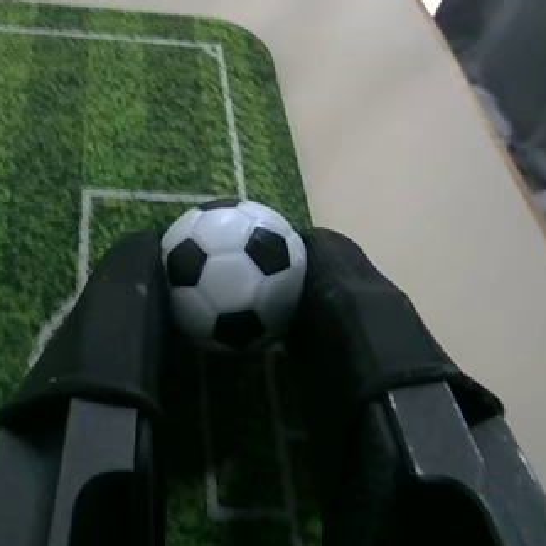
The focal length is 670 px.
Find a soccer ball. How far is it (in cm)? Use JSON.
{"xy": [230, 272], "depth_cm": 8.5}
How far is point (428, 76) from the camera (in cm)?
17.5
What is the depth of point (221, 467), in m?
0.09
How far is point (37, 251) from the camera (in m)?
0.12
